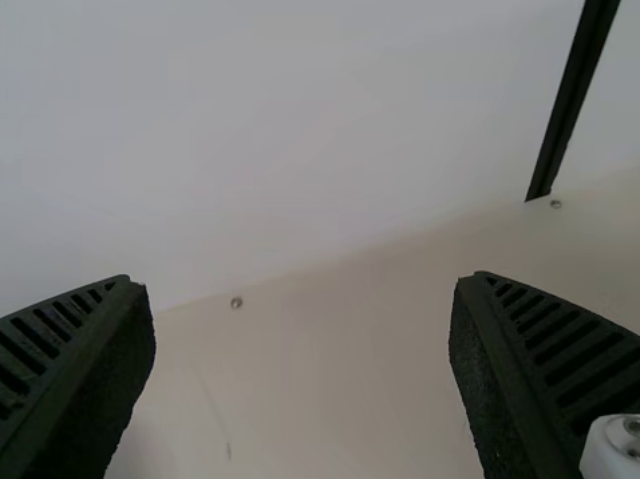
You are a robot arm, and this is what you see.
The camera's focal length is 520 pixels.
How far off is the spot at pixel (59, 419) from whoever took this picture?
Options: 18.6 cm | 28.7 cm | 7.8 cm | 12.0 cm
7.8 cm
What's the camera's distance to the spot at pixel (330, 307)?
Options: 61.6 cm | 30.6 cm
61.6 cm
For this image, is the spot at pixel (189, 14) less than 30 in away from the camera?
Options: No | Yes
Yes
